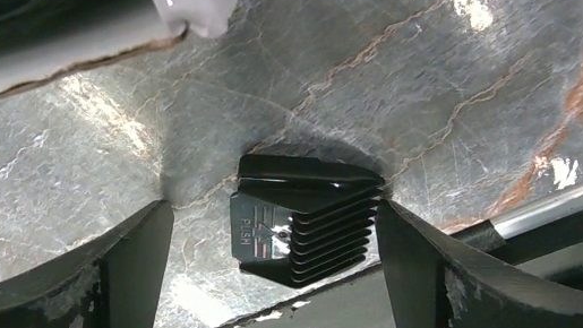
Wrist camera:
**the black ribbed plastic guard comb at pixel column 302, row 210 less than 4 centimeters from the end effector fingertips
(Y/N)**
Y

